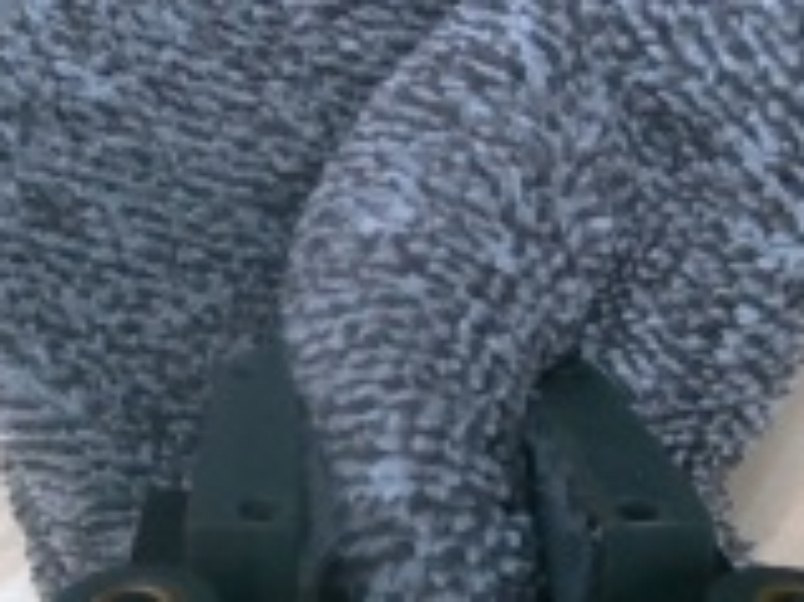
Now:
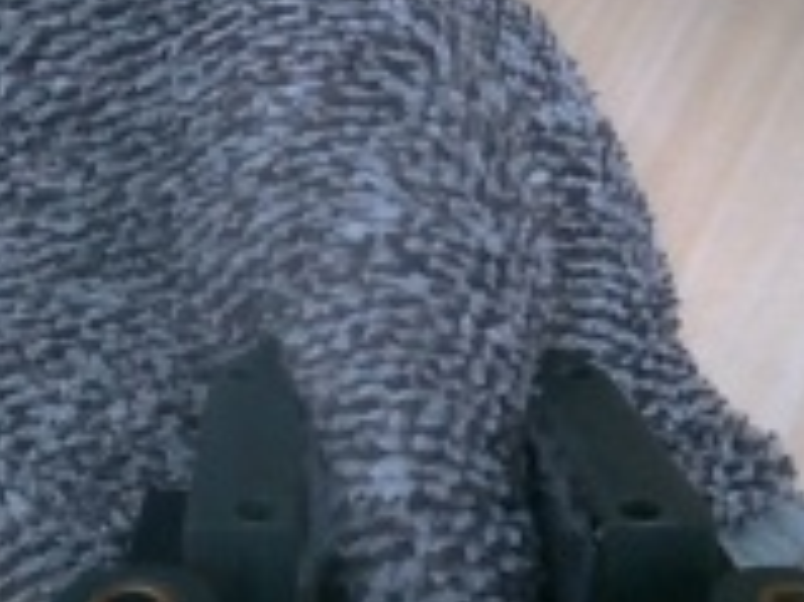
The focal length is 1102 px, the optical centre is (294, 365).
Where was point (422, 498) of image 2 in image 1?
moved
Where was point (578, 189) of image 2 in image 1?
moved
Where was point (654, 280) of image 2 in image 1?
moved
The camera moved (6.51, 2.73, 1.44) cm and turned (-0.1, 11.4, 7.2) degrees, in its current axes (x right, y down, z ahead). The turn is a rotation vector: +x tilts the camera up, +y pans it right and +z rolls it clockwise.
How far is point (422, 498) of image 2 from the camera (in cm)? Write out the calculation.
Match in image 1: it moved, so can't triangulate
Depth by eye ≈ 7.6 cm
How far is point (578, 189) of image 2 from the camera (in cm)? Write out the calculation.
Match in image 1: it moved, so can't triangulate
Depth by eye ≈ 9.6 cm
